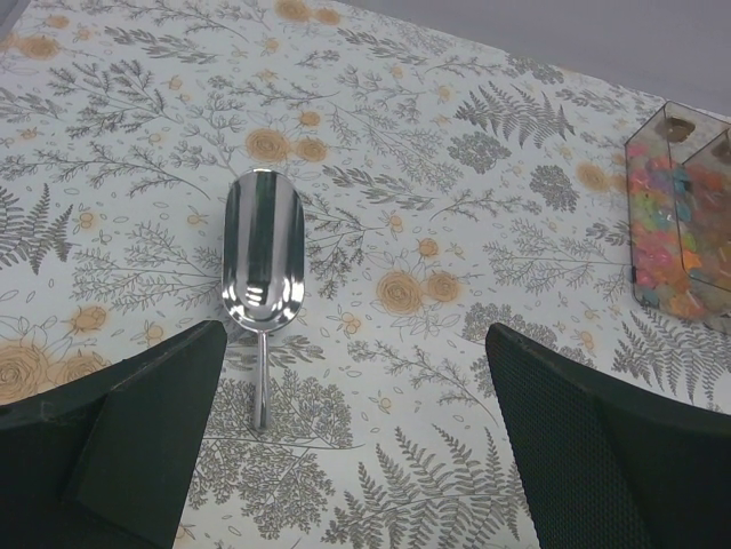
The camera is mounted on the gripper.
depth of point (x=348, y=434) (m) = 0.319
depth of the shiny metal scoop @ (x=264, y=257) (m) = 0.305
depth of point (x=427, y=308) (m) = 0.378
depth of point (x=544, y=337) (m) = 0.393
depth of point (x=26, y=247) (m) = 0.322
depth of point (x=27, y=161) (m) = 0.351
